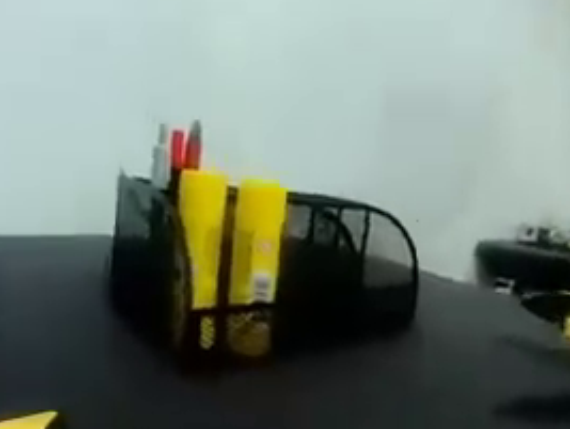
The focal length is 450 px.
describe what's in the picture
A black mesh desk organizer holding pens and two yellow items sits on a dark tabletop against a pale wall.
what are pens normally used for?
writing or drawing
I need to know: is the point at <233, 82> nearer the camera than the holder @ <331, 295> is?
No.
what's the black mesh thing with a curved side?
It's a desk organizer.
